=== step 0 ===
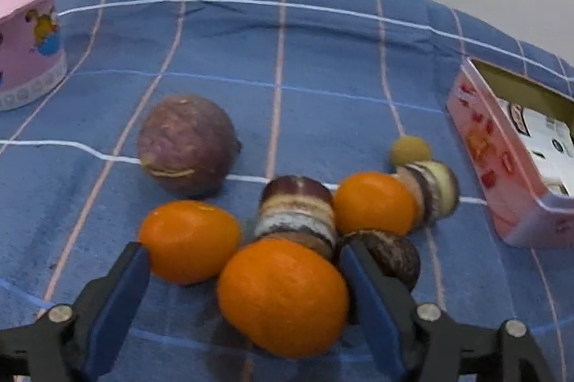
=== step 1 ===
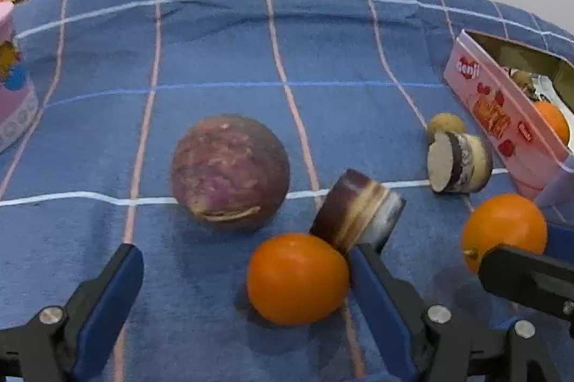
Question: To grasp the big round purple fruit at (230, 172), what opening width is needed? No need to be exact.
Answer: Side to side, the width of the big round purple fruit at (230, 172) is about 2 inches.

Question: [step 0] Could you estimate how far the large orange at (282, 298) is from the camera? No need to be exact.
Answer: Looking through the camera, the large orange at (282, 298) is about 4 inches away.

